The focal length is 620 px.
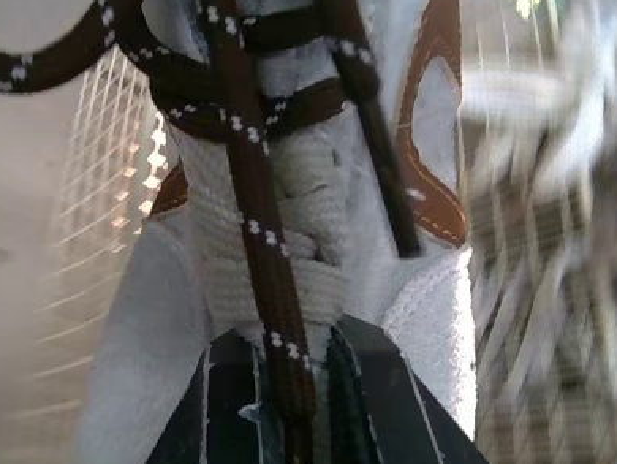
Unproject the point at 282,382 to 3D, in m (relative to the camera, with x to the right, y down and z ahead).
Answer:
(-0.003, 0.019, 0.075)

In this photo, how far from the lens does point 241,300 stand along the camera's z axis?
0.083 meters

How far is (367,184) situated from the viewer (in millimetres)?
93

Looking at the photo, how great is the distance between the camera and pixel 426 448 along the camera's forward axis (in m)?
0.067

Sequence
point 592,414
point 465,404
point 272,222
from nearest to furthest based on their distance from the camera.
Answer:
point 272,222
point 465,404
point 592,414

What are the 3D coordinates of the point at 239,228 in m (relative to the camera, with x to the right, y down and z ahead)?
(-0.009, 0.000, 0.083)

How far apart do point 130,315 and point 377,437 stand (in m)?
0.057

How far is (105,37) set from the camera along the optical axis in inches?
2.70

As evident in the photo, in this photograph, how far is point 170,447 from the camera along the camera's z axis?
2.54 inches

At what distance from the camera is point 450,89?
11.8 centimetres

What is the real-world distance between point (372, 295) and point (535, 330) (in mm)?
143

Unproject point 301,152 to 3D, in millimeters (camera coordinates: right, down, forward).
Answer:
(-1, -11, 87)

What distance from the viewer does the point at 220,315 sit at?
0.286ft

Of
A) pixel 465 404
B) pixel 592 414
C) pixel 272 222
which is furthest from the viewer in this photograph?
pixel 592 414

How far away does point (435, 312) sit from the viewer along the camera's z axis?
10.6 centimetres

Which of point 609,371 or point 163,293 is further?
point 609,371

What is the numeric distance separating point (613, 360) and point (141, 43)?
0.180 meters

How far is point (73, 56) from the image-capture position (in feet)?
0.218

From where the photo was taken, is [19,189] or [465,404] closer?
[465,404]

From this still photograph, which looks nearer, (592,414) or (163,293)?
(163,293)

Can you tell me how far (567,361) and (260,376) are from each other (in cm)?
16.5

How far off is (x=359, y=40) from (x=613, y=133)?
0.169 m
